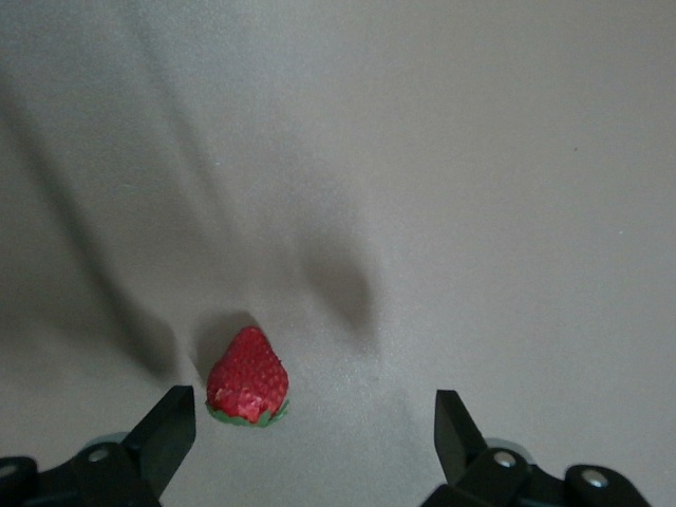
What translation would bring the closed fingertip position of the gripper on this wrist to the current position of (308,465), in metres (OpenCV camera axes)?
(-0.004, 0.031, 0.019)

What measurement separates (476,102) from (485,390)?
13.3 cm

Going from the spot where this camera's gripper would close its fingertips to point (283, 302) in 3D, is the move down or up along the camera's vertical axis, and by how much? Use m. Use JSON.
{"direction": "up", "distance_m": 0.044}

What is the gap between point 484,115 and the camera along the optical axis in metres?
0.17

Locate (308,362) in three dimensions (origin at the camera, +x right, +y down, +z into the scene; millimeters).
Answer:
(-14, 44, 173)

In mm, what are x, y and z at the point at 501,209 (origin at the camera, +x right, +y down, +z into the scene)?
(71, -22, 182)

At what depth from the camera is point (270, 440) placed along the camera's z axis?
0.18 meters

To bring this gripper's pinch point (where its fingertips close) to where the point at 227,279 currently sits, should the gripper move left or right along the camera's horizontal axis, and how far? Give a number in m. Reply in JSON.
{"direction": "left", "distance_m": 0.034}

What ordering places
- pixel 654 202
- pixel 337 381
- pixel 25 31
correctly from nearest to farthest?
pixel 25 31, pixel 337 381, pixel 654 202

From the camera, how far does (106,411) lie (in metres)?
0.16

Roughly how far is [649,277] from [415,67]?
0.541 feet

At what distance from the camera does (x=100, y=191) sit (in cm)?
14.1

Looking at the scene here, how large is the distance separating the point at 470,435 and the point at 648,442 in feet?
0.63

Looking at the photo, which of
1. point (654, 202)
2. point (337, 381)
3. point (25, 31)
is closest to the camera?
point (25, 31)

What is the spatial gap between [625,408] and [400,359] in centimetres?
14.4

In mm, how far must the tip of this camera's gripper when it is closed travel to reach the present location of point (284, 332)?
35

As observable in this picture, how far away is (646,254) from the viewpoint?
208mm

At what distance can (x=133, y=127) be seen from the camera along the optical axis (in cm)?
14.0

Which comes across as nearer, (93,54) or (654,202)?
(93,54)

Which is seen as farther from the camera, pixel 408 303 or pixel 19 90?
pixel 408 303

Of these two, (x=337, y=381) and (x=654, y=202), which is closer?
(x=337, y=381)

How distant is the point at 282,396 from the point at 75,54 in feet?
0.45

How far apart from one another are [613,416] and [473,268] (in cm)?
13.1

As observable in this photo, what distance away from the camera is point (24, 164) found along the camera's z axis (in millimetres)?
134

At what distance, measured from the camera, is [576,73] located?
178 mm

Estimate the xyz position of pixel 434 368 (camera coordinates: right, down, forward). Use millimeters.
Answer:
(43, 51, 190)

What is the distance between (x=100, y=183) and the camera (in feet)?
0.46
